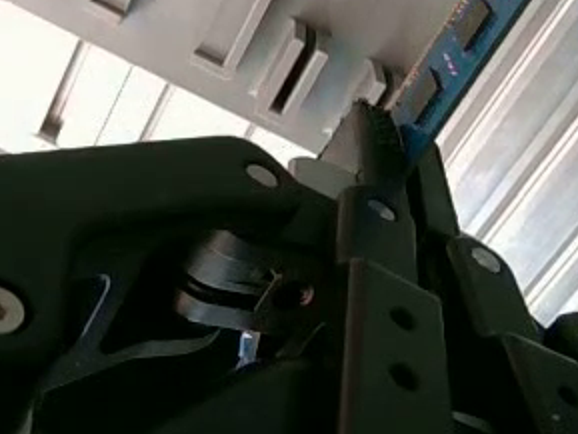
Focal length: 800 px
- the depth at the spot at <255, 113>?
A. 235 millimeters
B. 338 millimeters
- B. 338 millimeters
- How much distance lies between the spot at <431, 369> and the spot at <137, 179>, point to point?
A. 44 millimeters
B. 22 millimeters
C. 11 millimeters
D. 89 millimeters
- A. 44 millimeters
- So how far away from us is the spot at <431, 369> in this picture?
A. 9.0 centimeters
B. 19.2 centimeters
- A. 9.0 centimeters
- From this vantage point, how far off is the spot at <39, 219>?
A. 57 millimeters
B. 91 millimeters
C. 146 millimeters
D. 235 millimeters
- B. 91 millimeters
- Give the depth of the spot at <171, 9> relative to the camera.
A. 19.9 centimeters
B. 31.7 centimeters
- B. 31.7 centimeters
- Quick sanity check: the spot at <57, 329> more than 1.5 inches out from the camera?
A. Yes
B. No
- A. Yes
